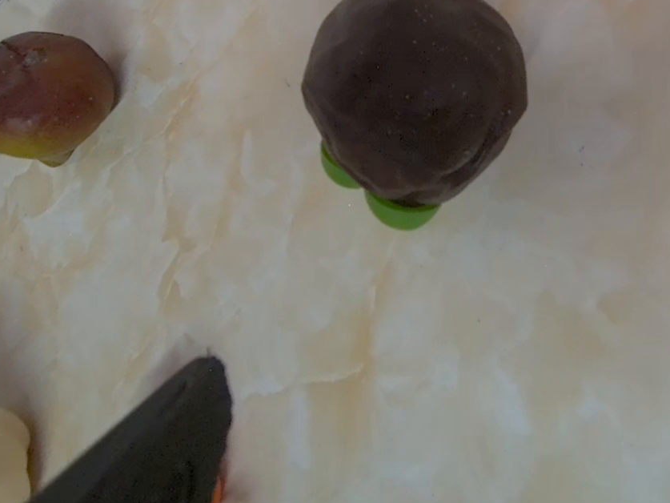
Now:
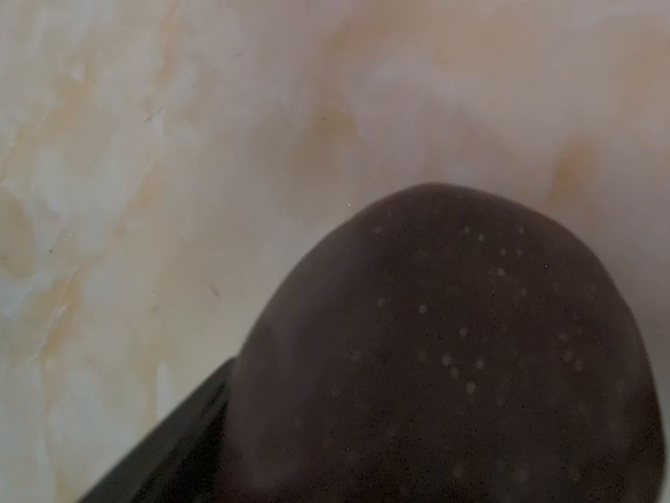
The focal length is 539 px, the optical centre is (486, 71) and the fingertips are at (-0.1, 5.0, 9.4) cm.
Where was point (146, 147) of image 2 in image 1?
out of view
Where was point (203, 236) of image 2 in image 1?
[284, 50]
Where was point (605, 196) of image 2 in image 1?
[529, 17]
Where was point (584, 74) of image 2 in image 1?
out of view
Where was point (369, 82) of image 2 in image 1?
out of view
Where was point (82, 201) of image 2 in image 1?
[206, 31]
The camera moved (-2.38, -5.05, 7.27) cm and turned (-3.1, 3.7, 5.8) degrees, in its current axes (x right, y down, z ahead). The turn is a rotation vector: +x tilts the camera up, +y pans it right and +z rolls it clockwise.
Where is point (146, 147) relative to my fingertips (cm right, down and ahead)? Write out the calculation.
Same point in image 1: out of view, so can't triangulate
Depth by eye ≈ 14.7 cm
Right of the camera = (x - centre x) × depth / focal length = (146 - 486) × 14.7 / 539 = -9.3 cm
Down from the camera = (y - centre y) × depth / focal length = (147 - 71) × 14.7 / 539 = 2.1 cm
Offset = (right, down, depth) - fingertips = (-9.3, 2.1, 14.7) - (-0.1, 5.0, 9.4) = (-9.2, -2.9, 5.3) cm
Between the fingers? no
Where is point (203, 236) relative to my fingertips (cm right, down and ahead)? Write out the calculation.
Same point in image 1: (284, 50)
Lens distortion: small
Without the rotation = (284, 50) rotated by (3.1, -3.7, -5.8) degrees = (240, 43)
Shift in y = 43 - 236 = -193 px
Pixels from centre = 43 - 71 = -28 px
Depth = (focal length × move down - pixels from centre × move ahead) / shift = (539 × (-5.05) - (-28) × 7.27) / (-193) = (-2721.95 - (-203.56)) / (-193) = -2518.39 / (-193) = 13.0 cm
Right of the camera ≈ -6.8 cm
Down from the camera ≈ 3.8 cm
Offset = (right, down, depth) - fingertips = (-6.8, 3.8, 13.0) - (-0.1, 5.0, 9.4) = (-6.7, -1.2, 3.6) cm
Between the fingers? no
